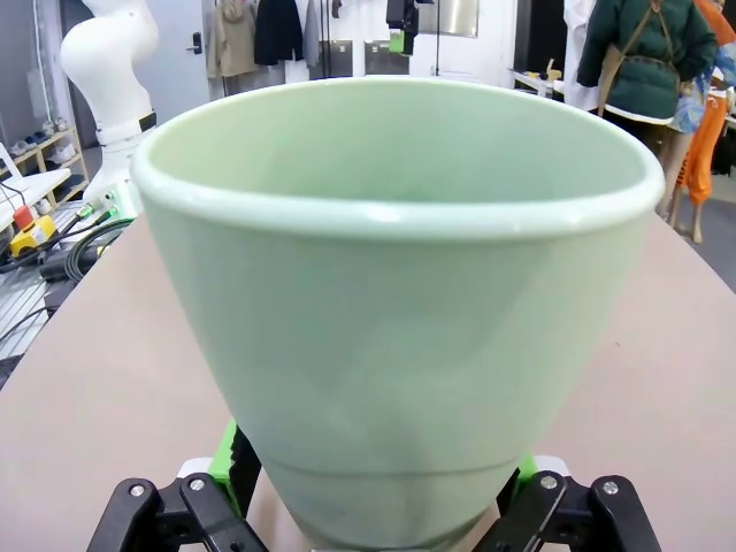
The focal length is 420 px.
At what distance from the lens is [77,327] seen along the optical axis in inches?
10.13

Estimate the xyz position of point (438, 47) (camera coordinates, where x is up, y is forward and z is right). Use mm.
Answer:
(2104, 3134, 582)

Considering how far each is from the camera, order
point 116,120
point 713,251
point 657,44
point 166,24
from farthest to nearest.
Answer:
point 166,24 → point 713,251 → point 657,44 → point 116,120

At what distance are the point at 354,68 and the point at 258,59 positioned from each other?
2.841ft

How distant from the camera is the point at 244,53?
314.7 centimetres

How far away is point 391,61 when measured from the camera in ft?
10.533

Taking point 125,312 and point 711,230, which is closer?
point 125,312

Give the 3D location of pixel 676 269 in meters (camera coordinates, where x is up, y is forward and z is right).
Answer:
(0.021, 0.310, 0.280)

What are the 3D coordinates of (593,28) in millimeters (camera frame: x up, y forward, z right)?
(1060, 1264, 895)

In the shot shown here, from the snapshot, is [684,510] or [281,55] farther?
[281,55]

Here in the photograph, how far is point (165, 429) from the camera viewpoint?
193 millimetres

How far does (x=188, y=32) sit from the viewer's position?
9.514ft

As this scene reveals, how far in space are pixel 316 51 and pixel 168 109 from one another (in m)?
1.481

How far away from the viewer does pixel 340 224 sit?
41mm

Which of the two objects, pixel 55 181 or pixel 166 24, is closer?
pixel 55 181

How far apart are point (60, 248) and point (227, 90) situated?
3483 millimetres

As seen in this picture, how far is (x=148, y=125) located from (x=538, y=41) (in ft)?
12.301

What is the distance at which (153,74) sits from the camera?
3091 millimetres

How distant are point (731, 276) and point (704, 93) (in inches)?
45.26

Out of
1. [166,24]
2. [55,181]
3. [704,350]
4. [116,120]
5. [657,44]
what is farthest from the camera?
[166,24]

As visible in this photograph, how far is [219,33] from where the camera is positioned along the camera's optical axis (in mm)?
2930

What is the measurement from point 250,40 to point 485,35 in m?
2.075

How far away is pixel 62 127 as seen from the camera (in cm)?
236.7
